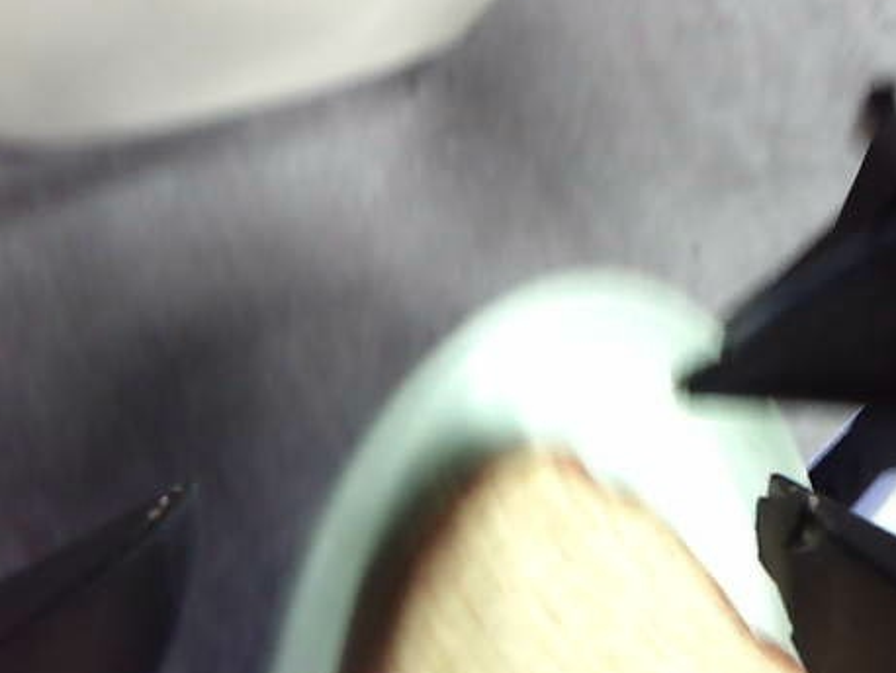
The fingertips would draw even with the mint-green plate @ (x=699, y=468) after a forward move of 15.0 centimetres.
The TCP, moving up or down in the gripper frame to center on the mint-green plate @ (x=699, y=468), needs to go 7.8 centimetres down.
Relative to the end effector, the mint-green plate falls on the right.
